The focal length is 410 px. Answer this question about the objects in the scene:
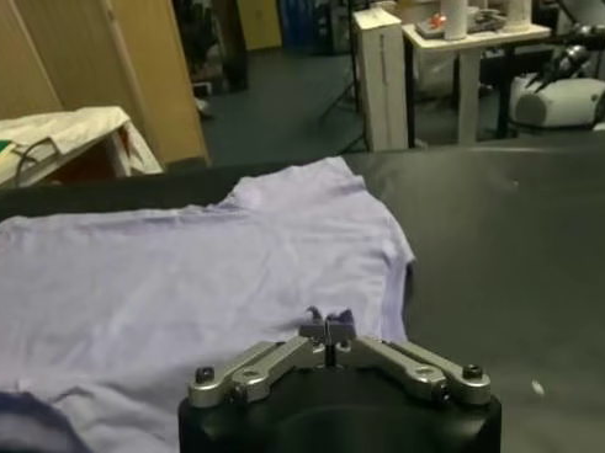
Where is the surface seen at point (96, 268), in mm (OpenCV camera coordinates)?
(-224, 46, 442)

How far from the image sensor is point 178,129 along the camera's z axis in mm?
2657

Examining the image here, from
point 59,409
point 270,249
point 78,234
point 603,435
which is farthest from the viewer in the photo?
point 78,234

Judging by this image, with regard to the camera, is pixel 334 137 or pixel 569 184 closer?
pixel 569 184

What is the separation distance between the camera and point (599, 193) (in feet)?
1.348

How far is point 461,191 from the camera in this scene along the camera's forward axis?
0.460m

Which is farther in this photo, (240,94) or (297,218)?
(240,94)

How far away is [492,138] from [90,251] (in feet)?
7.918

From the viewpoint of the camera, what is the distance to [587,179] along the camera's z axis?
1.436 feet

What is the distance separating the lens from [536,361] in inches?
10.25

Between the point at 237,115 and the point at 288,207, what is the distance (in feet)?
12.075

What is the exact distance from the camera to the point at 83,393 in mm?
271

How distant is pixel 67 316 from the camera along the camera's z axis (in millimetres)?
375

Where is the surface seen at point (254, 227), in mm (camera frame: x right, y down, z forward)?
(-54, 1, 462)

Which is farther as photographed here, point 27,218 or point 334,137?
point 334,137

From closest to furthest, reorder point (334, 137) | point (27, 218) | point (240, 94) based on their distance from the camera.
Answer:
point (27, 218) → point (334, 137) → point (240, 94)

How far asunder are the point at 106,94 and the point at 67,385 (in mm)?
2277

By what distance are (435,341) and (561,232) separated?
0.598 ft

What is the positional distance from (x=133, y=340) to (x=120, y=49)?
2.142m

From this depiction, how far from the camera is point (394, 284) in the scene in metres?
0.335

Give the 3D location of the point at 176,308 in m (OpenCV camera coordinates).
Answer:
(-0.112, 0.073, 0.360)

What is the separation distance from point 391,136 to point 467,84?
0.343 m

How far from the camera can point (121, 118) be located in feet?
4.019
